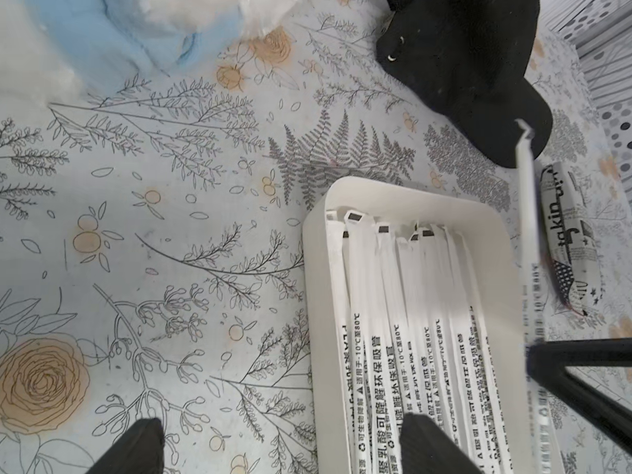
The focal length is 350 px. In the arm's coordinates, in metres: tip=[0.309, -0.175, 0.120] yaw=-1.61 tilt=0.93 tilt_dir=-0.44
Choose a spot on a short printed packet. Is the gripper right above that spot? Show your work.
Short printed packet: pixel (567, 238)
Spot straight below the gripper: (185, 404)
Error right in the image ≈ 0.380 m
Error up in the image ≈ 0.137 m
Image right, in the arm's axes = (cos(yaw), sin(yaw)) = (cos(-1.61), sin(-1.61)) = (-0.039, -0.999)
Image up, in the arm's axes = (-sin(yaw), cos(yaw)) = (0.999, -0.039)
Move = error right × image right + error up × image up = 0.380 × (-0.039, -0.999) + 0.137 × (0.999, -0.039) = (0.122, -0.385) m
Target = tip + move = (0.309, -0.175) + (0.122, -0.385) = (0.431, -0.560) m
Length of the move = √(0.122² + (-0.385)²) = 0.404 m
Lined up (within 0.02 m)? 0.404 ≥ 0.02, so no
